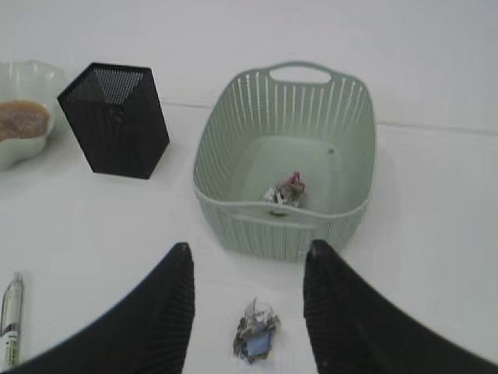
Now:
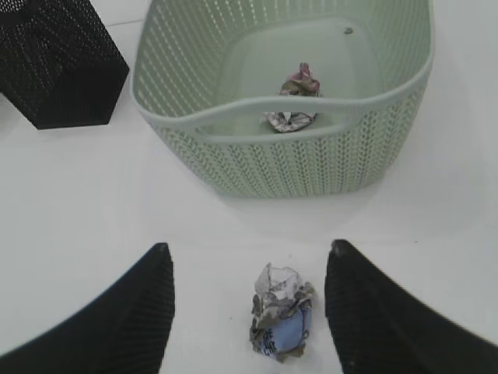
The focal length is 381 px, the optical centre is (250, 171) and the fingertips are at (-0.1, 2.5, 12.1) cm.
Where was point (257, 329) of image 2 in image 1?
[240, 339]
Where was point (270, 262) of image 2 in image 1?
[256, 297]
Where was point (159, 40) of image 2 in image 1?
[208, 142]
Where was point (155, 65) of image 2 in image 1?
[203, 159]
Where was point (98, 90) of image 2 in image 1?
[148, 156]
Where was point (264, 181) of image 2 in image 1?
[259, 247]
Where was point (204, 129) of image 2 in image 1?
[233, 211]
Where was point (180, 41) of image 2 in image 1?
[218, 142]
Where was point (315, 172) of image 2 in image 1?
[293, 248]
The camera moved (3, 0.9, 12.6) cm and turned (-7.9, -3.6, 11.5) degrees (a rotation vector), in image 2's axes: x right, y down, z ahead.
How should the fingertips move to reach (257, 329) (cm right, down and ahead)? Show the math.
Same point in image 1: (240, 339)
Lens distortion: small
Without the rotation = (240, 339) rotated by (7.9, 3.6, -11.5) degrees = (291, 277)
Disparity in y = 277 - 329 = -52 px
Pixels from centre = 277 - 171 = 106 px
Depth = (focal length · move down - pixels from centre · move ahead) / disparity = (381 · 0.9 - 106 · 12.6) / (-52) = (342.9 - 1335.6) / (-52) = -992.7 / (-52) = 19.1 cm
Right of the camera = (x - centre x) · depth / focal length = (257 - 250) · 19.1 / 381 = 0.4 cm
Down from the camera = (y - centre y) · depth / focal length = (329 - 171) · 19.1 / 381 = 7.9 cm
Offset = (right, down, depth) - fingertips = (0.4, 7.9, 19.1) - (-0.1, 2.5, 12.1) = (0.5, 5.4, 7.0) cm
If I closed now, would that point be between the fingertips? no
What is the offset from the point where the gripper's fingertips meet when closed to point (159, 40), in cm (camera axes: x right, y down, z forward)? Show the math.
Same point in image 1: (208, 142)
Lens distortion: small
Without the rotation = (208, 142) rotated by (7.9, 3.6, -11.5) degrees = (221, 96)
Disparity in x = 221 - 159 = 62 px
Pixels from centre = 221 - 250 = -29 px
Depth = (focal length · move right - pixels from centre · move ahead) / disparity = (381 · 3 - (-29) · 12.6) / 62 = (1143 - (-365.4)) / 62 = 1508.4 / 62 = 24.3 cm
Right of the camera = (x - centre x) · depth / focal length = (159 - 250) · 24.3 / 381 = -5.8 cm
Down from the camera = (y - centre y) · depth / focal length = (40 - 171) · 24.3 / 381 = -8.4 cm
Offset = (right, down, depth) - fingertips = (-5.8, -8.4, 24.3) - (-0.1, 2.5, 12.1) = (-5.7, -10.9, 12.2) cm
If I closed now, would that point be between the fingertips? no
